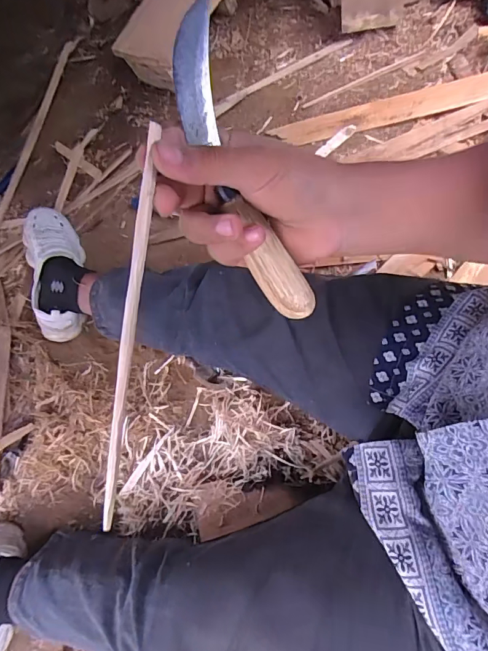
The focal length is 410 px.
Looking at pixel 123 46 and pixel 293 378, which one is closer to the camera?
pixel 293 378

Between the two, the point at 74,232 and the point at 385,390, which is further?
the point at 74,232

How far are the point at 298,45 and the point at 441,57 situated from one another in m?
0.326

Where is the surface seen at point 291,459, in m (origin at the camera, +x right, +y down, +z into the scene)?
(0.072, 0.202, 0.624)

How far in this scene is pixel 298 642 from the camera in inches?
15.72

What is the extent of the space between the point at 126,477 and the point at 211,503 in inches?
7.53

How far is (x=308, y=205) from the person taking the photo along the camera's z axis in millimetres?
254

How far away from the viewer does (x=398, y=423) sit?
15.52 inches

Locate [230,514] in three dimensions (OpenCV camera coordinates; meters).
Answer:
(-0.020, 0.288, 0.635)

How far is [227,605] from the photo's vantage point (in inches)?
17.52

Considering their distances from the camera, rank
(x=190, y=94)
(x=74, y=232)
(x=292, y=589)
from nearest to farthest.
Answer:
(x=190, y=94) < (x=292, y=589) < (x=74, y=232)

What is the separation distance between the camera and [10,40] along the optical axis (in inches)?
55.52

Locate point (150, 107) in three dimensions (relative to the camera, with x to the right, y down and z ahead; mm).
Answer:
(-235, -549, 1047)

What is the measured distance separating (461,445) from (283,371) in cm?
25.6

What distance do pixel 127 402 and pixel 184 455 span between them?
155 mm

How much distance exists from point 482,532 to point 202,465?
0.478m

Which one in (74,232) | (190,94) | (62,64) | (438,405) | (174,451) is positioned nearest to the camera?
(190,94)

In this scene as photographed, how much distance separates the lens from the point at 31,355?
0.867m

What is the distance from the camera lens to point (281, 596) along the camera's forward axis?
0.415m

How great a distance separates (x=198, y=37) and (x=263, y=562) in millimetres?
473

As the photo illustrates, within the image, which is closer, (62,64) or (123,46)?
(123,46)

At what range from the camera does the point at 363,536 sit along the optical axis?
1.397ft

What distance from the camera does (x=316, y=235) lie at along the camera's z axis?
275mm
